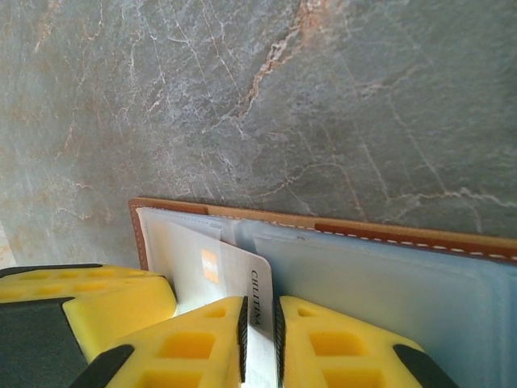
The side-to-side move that centers the gripper on the white card at x=206, y=263 is 2.0 centimetres to the left.
In the end effector frame, the vertical misalignment between the approach axis and the white card at x=206, y=263 is 0.2 centimetres up.
The approach-axis offset between the TCP and the white card at x=206, y=263 is 1.9 centimetres.
